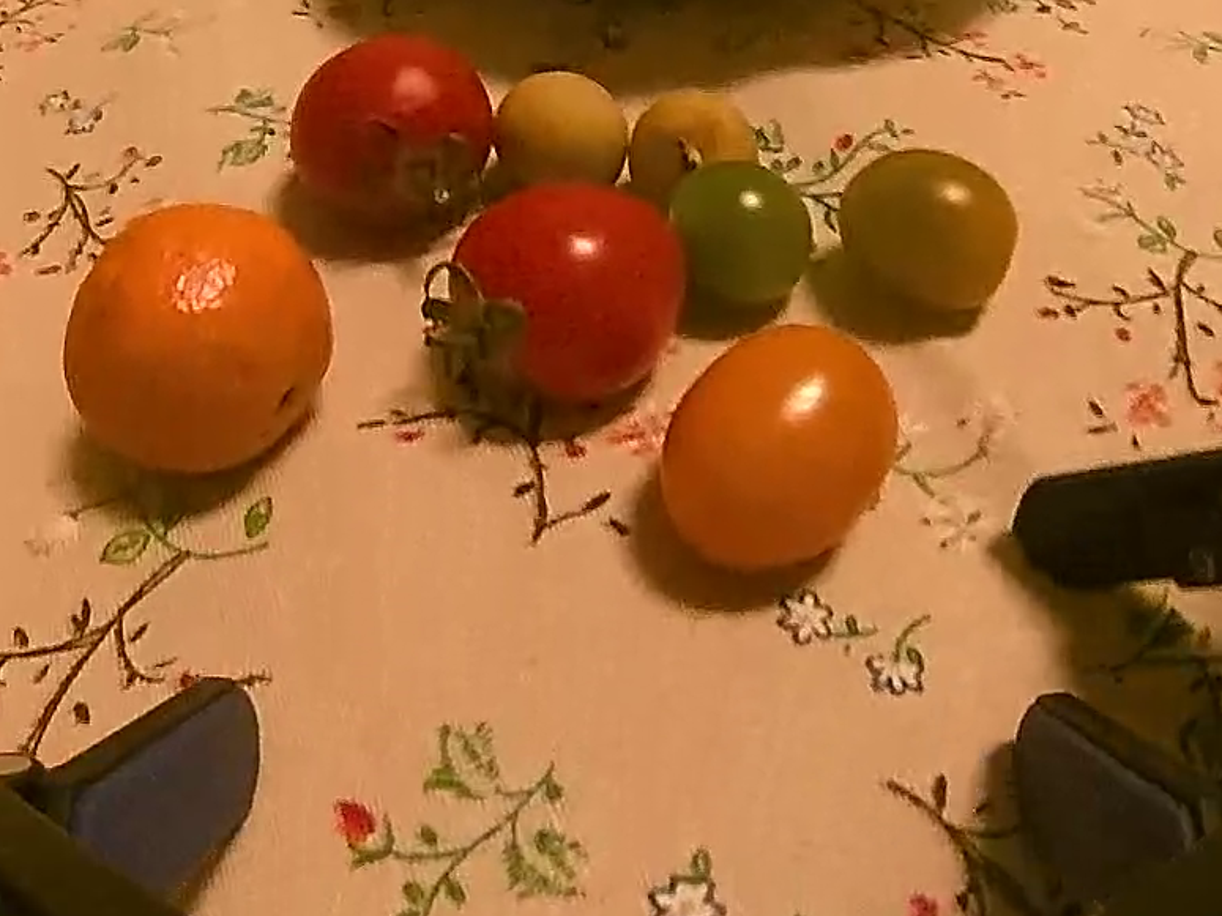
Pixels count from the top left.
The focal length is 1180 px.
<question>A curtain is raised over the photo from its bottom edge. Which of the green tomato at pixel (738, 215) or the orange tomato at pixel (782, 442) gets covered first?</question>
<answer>the orange tomato</answer>
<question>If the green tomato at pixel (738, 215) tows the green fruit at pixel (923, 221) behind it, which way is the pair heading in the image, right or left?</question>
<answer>left</answer>
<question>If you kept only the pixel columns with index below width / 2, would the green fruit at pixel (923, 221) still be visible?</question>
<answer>no</answer>
